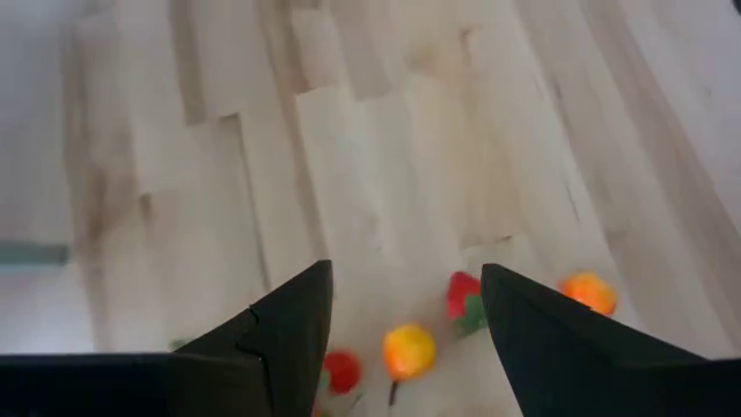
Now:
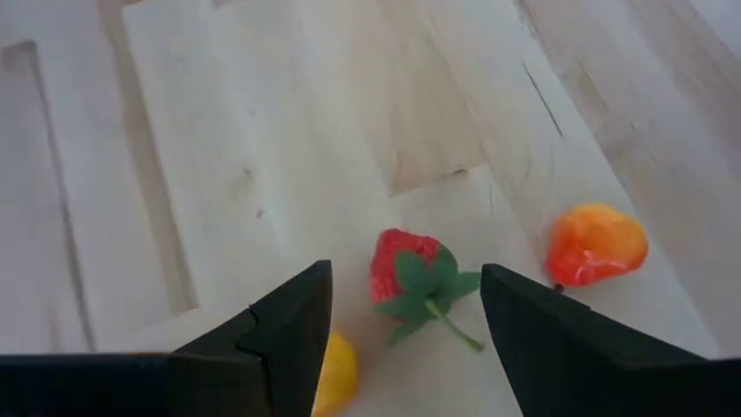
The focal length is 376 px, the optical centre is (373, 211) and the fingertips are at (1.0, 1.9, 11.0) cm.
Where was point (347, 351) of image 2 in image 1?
[433, 342]
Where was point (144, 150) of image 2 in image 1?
[307, 200]
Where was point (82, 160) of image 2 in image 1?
[268, 201]
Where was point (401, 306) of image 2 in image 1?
[464, 319]
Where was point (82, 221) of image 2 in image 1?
[268, 240]
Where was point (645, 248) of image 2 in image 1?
[615, 305]
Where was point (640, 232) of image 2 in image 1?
[614, 295]
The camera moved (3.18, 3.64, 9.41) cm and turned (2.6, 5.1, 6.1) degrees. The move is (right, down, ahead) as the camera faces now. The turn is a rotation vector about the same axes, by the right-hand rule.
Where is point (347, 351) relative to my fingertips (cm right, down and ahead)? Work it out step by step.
In image 1: (433, 342)
Lens distortion: small
Without the rotation = (433, 342) rotated by (-2.6, -5.1, -6.1) degrees = (414, 354)
Disparity in x = 414 − 347 = 67 px
Pixels from centre = 414 − 373 = 41 px
Depth = (focal length × move right − pixels from centre × move ahead) ÷ disparity = (376 × 3.18 − 41 × 9.41) ÷ 67 = (1195.68 − 385.81) ÷ 67 = 809.87 ÷ 67 = 12.1 cm
Right of the camera = (x − centre x) × depth ÷ focal length = (347 − 373) × 12.1 ÷ 376 = -0.8 cm
Down from the camera = (y − centre y) × depth ÷ focal length = (351 − 211) × 12.1 ÷ 376 = 4.5 cm
Offset = (right, down, depth) − fingertips = (-0.8, 4.5, 12.1) − (1.0, 1.9, 11.0) = (-1.8, 2.6, 1.1) cm
Would the fingertips close on that exact spot? no
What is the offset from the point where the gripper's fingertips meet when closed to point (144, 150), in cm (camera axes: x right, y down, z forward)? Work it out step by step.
In image 1: (307, 200)
Lens distortion: small
Without the rotation = (307, 200) rotated by (-2.6, -5.1, -6.1) degrees = (272, 226)
Disparity in x = 272 − 144 = 128 px
Pixels from centre = 272 − 373 = -101 px
Depth = (focal length × move right − pixels from centre × move ahead) ÷ disparity = (376 × 3.18 − (-101) × 9.41) ÷ 128 = (1195.68 − (-950.41)) ÷ 128 = 2146.09 ÷ 128 = 16.8 cm
Right of the camera ≈ -10.4 cm
Down from the camera ≈ -2.8 cm
Offset = (right, down, depth) − fingertips = (-10.4, -2.8, 16.8) − (1.0, 1.9, 11.0) = (-11.4, -4.7, 5.8) cm
Would the fingertips close on that exact spot? no
